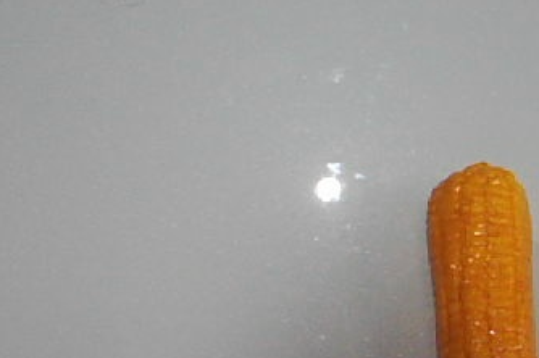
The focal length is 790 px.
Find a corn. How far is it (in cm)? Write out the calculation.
Pixel: (478, 218)
Edge pixels: (437, 336), (533, 328)
Apparent size = sqrt((533 - 437)**2 + (336 - 328)**2) = 96 px
Actual size ~ 3.7 cm
Distance from the camera = focal length * actual size / apparent size = 790 * 3.7 / 96 = 30.4 cm
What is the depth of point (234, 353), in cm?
36.3
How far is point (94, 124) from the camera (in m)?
0.430
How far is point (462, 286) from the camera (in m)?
0.309
